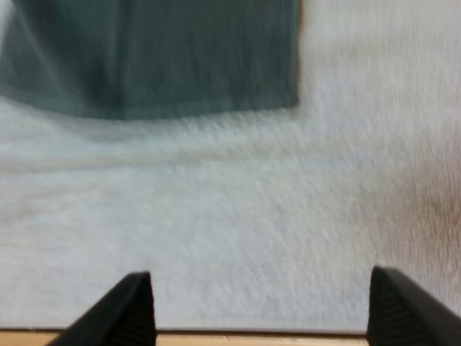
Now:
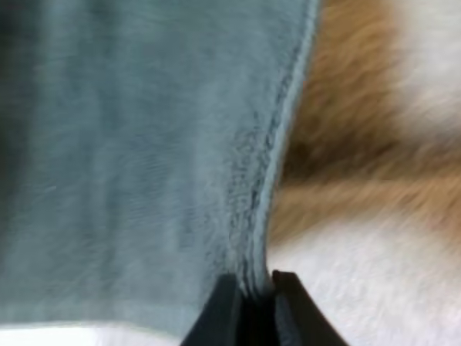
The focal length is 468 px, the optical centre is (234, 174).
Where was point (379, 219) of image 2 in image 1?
[258, 172]
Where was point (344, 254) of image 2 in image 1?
[237, 194]
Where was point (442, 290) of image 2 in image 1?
[289, 214]
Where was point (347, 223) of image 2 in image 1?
[241, 175]
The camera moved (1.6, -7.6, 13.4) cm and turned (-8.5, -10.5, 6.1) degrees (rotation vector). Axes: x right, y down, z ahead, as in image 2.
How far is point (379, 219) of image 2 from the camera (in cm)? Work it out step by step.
In image 1: (258, 172)
Lens distortion: small
Without the rotation = (258, 172) rotated by (8.5, 10.5, -6.1) degrees = (342, 94)
Parallax in y = 94 - 219 = -125 px
Pixels from centre = 94 - 174 = -80 px
Depth = (focal length · move down - pixels from centre · move ahead) / parallax = (468 · (-7.6) - (-80) · 13.4) / (-125) = (-3556.8 - (-1072)) / (-125) = -2484.8 / (-125) = 19.9 cm
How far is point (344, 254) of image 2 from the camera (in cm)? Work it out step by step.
In image 1: (237, 194)
Lens distortion: small
Without the rotation = (237, 194) rotated by (8.5, 10.5, -6.1) degrees = (322, 119)
Parallax in y = 119 - 254 = -135 px
Pixels from centre = 119 - 174 = -55 px
Depth = (focal length · move down - pixels from centre · move ahead) / parallax = (468 · (-7.6) - (-55) · 13.4) / (-135) = (-3556.8 - (-737)) / (-135) = -2819.8 / (-135) = 20.9 cm
